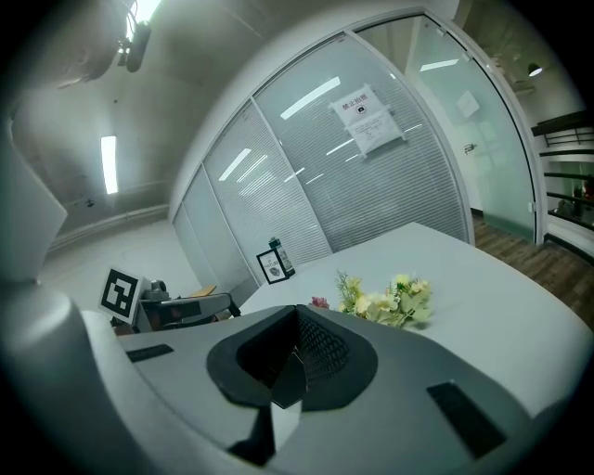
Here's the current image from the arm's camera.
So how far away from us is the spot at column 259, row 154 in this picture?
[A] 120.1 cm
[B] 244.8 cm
A
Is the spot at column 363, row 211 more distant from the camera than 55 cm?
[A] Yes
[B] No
A
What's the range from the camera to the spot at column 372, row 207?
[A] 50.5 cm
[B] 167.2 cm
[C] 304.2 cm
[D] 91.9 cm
D
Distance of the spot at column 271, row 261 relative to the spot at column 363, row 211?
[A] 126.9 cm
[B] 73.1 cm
B
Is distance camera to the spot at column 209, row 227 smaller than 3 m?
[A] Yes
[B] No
A
